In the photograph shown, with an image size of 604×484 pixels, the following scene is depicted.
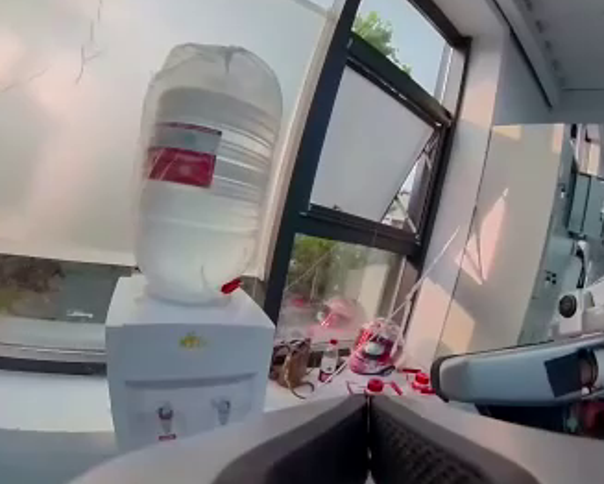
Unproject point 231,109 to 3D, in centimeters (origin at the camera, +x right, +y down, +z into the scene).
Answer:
(-12.4, -22.3, 46.3)

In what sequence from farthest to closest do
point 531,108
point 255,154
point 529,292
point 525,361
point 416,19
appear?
point 531,108 → point 416,19 → point 529,292 → point 255,154 → point 525,361

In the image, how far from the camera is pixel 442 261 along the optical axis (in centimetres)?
145.6

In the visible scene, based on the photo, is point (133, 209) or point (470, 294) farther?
point (470, 294)

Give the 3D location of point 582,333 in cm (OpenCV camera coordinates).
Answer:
(18.3, 5.9, 12.0)

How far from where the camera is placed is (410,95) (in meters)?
1.33

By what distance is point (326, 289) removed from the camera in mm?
1585

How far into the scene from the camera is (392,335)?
127.1 cm

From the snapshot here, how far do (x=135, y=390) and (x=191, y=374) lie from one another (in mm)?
100

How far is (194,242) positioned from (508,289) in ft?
4.42

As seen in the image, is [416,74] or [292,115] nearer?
[292,115]

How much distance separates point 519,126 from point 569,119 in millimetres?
1565

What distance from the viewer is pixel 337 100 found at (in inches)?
48.00

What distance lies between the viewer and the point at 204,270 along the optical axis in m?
0.48

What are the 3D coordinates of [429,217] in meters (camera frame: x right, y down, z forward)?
(0.758, -0.162, 1.555)

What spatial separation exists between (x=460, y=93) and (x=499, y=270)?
1.17 meters

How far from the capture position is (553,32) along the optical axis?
4.291ft

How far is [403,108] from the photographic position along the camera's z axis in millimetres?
1420

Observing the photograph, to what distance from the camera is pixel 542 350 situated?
0.332ft

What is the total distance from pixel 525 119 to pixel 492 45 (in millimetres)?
612

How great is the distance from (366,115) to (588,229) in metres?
1.56

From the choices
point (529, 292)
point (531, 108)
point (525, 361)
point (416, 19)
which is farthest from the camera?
point (531, 108)

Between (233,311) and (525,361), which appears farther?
(233,311)
